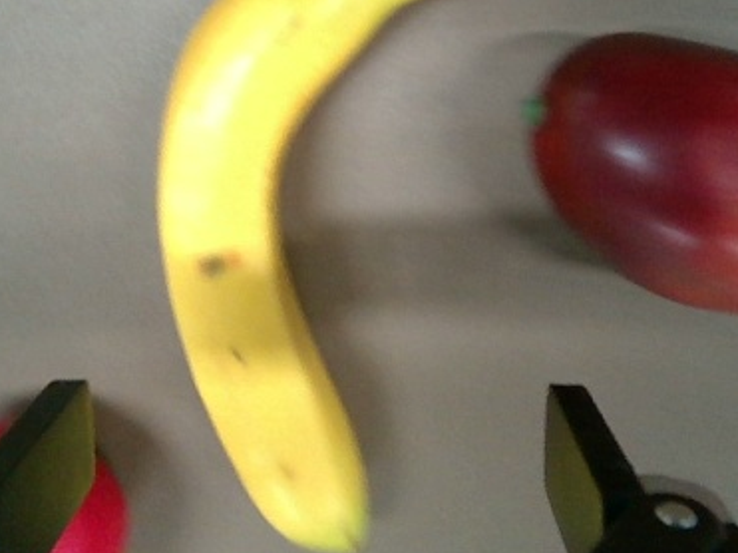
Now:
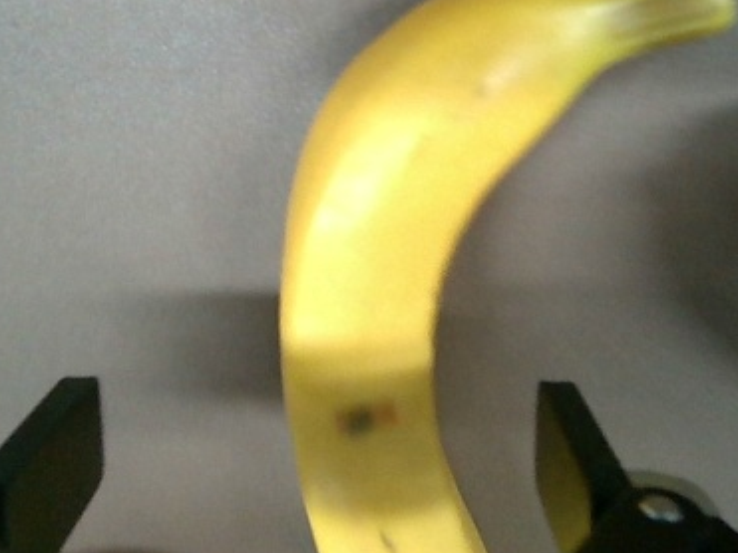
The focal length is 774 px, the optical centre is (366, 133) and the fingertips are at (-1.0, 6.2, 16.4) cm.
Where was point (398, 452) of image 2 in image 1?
[245, 289]
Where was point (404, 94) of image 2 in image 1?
[242, 25]
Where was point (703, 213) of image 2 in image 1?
[485, 119]
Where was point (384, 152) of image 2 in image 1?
[229, 68]
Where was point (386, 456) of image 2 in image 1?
[236, 292]
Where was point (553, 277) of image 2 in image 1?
[378, 168]
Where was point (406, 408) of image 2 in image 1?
[249, 256]
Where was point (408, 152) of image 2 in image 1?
[246, 68]
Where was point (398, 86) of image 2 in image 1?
[238, 19]
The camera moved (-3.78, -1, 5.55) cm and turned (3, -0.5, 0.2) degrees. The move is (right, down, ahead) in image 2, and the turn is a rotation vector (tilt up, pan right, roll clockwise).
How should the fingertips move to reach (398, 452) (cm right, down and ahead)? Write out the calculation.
Match in image 1: (245, 289)
Lens distortion: small
Corrected for the turn = (245, 289) rotated by (-3, 0.5, -0.2) degrees = (251, 332)
Parallax in x = 251 - 398 = -147 px
Pixels from centre = 251 - 366 = -115 px
Depth = (focal length × move right - pixels from centre × move ahead) / parallax = (774 × (-3.78) - (-115) × 5.55) / (-147) = (-2925.72 - (-638.25)) / (-147) = -2287.47 / (-147) = 15.6 cm
Right of the camera = (x - centre x) × depth / focal length = (398 - 366) × 15.6 / 774 = 0.6 cm
Down from the camera = (y - centre y) × depth / focal length = (452 - 133) × 15.6 / 774 = 6.4 cm
Offset = (right, down, depth) - fingertips = (0.6, 6.4, 15.6) - (-1.0, 6.2, 16.4) = (1.6, 0.2, -0.8) cm
Between the fingers? yes
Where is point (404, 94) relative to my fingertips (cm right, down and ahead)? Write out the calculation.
Match in image 1: (242, 25)
Lens distortion: small
Corrected for the turn = (242, 25) rotated by (-3, 0.5, -0.2) degrees = (249, 67)
Parallax in x = 249 - 404 = -155 px
Pixels from centre = 249 - 366 = -117 px
Depth = (focal length × move right - pixels from centre × move ahead) / parallax = (774 × (-3.78) - (-117) × 5.55) / (-155) = (-2925.72 - (-649.35)) / (-155) = -2276.37 / (-155) = 14.7 cm
Right of the camera = (x - centre x) × depth / focal length = (404 - 366) × 14.7 / 774 = 0.7 cm
Down from the camera = (y - centre y) × depth / focal length = (94 - 133) × 14.7 / 774 = -0.7 cm
Offset = (right, down, depth) - fingertips = (0.7, -0.7, 14.7) - (-1.0, 6.2, 16.4) = (1.7, -6.9, -1.7) cm
Between the fingers? no
